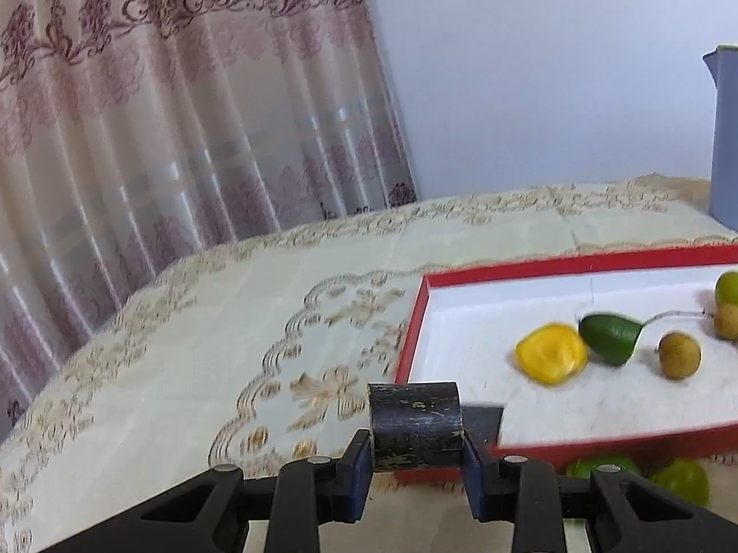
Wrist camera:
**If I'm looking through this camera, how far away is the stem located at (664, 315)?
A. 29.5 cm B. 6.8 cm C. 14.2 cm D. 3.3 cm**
A

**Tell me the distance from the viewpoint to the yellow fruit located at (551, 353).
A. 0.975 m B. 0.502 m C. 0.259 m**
C

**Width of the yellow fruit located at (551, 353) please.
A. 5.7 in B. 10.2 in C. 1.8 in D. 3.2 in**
C

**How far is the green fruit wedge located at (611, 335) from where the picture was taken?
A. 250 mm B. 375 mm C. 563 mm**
A

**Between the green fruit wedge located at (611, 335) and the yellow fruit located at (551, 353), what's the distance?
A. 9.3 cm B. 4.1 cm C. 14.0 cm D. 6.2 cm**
B

